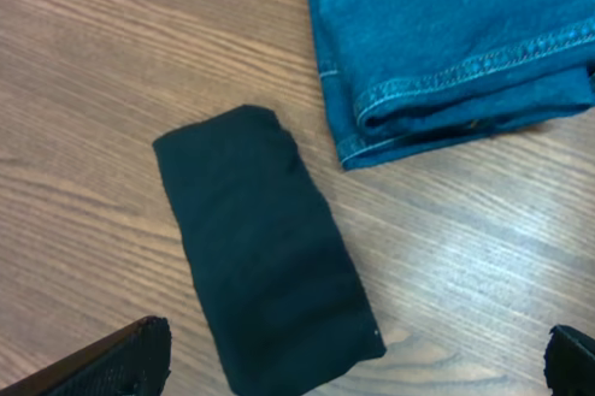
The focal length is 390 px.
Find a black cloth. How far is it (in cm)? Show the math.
Position in the image: (292, 323)
Edge pixels: (213, 119), (315, 386)
Size in pixels = √((315 − 213)² + (386 − 119)²) = 286 px
Real size ≈ 18.4 cm
Distance from the camera = focal length × real size ÷ size in pixels = 390 × 18.4 ÷ 286 = 25.1 cm
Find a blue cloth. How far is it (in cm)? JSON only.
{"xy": [458, 61], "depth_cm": 22.1}
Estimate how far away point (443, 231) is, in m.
0.27
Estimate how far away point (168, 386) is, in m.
0.27
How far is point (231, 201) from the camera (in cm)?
25.5
